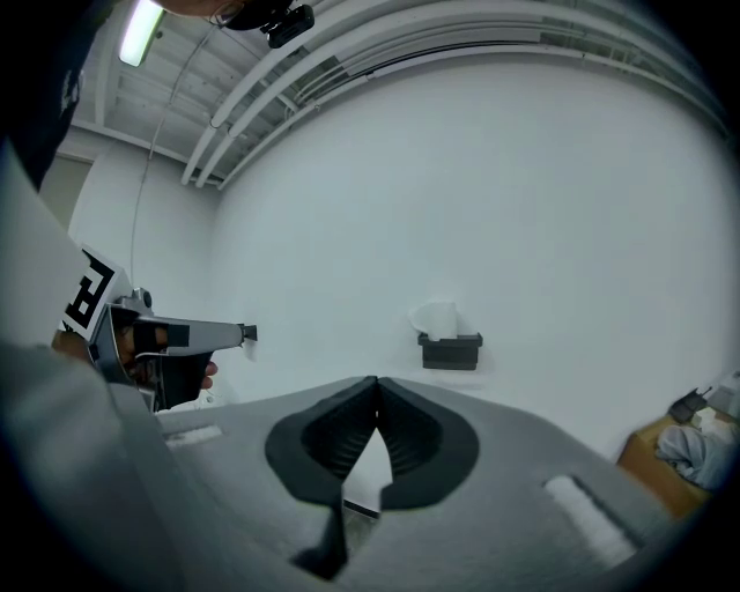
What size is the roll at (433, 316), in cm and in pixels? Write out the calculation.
Real size ≈ 11.3 cm
Endpoints: (432, 300), (435, 340)
Size in the image = √((435 - 432)² + (340 - 300)²) = 40 px
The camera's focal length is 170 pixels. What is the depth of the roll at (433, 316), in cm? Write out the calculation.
Distance = focal length · real size / size in the image = 170 · 11.3 / 40 = 48.0 cm
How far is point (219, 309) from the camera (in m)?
1.30
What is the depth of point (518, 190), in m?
0.43
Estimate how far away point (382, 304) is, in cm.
61.5
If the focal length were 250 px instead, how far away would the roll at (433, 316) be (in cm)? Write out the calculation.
Distance = focal length · real size / size in the image = 250 · 11.3 / 40 = 70.6 cm
